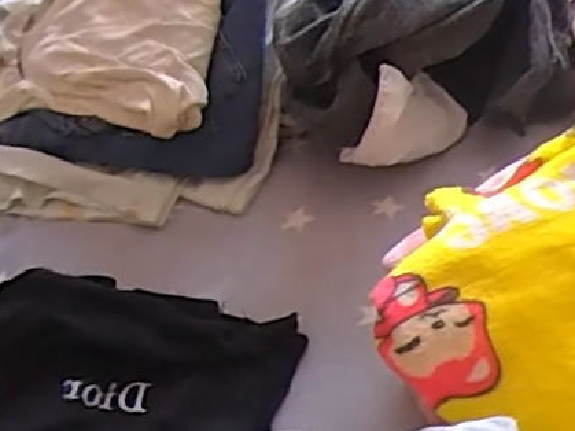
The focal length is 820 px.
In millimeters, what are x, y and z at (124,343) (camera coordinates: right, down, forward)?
(-142, 112, 712)

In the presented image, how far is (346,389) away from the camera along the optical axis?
2.377ft

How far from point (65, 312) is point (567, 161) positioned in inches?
17.44

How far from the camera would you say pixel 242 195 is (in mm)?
842

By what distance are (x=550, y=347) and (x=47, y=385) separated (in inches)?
16.36

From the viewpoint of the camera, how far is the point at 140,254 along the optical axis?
2.627 ft

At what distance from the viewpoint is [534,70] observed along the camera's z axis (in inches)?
32.60

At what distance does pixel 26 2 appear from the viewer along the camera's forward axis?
39.20 inches

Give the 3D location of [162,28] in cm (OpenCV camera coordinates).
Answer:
(-13.0, -19.4, 84.9)

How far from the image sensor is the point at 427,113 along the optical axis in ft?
2.753

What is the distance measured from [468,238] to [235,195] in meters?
0.322

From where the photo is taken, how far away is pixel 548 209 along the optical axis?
1.897ft

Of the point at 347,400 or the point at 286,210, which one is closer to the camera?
the point at 347,400

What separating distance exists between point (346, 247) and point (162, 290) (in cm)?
18.2

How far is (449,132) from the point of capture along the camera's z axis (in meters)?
0.871

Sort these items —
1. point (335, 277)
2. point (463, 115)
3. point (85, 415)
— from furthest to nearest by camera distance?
1. point (463, 115)
2. point (335, 277)
3. point (85, 415)

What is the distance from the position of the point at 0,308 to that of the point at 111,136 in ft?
0.682

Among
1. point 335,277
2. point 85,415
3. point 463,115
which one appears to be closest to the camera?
point 85,415

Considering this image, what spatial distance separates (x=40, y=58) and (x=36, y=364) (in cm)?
37.7

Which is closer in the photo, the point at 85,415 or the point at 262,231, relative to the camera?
the point at 85,415

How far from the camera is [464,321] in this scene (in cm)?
54.4

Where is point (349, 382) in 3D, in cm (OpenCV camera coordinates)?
(5.5, 14.8, 72.8)

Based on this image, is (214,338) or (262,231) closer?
(214,338)
